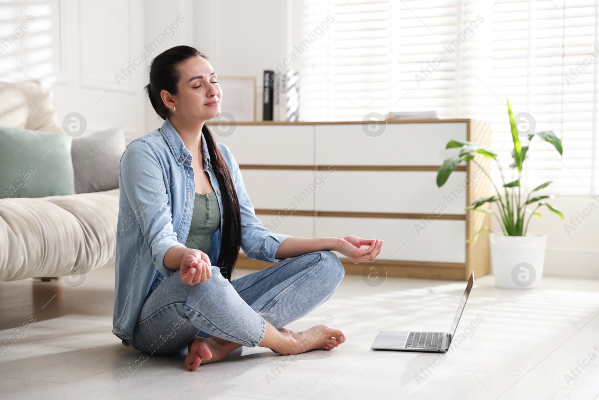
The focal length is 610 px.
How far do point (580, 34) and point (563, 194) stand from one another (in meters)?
0.84

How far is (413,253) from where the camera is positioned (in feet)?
10.2

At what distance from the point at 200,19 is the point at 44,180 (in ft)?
6.31

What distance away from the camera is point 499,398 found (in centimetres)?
130

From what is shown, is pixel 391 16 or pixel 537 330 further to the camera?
pixel 391 16

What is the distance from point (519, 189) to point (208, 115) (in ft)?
5.63

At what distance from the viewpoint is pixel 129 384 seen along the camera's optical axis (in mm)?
1404

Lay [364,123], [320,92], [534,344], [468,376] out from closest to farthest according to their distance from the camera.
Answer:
[468,376] < [534,344] < [364,123] < [320,92]

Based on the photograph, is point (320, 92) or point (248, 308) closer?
point (248, 308)

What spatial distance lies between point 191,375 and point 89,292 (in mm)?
1361

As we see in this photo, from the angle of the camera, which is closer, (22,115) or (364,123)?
(22,115)

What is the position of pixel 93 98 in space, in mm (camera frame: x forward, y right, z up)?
(3475, -1179, 581)

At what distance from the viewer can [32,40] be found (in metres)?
3.06

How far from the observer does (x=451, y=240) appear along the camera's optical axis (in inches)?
119

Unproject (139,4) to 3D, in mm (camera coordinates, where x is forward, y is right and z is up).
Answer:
(3891, -1025, 1254)

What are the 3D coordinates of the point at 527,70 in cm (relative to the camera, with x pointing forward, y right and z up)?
(330, 124, 70)

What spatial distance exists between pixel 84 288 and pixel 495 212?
2.18 meters

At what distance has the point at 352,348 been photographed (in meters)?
1.74

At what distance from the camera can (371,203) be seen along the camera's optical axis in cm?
316

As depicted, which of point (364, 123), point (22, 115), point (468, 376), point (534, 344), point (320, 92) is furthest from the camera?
point (320, 92)

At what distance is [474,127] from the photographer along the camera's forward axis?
9.93ft

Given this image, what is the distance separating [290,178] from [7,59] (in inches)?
59.6

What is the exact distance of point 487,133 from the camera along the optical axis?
321 cm
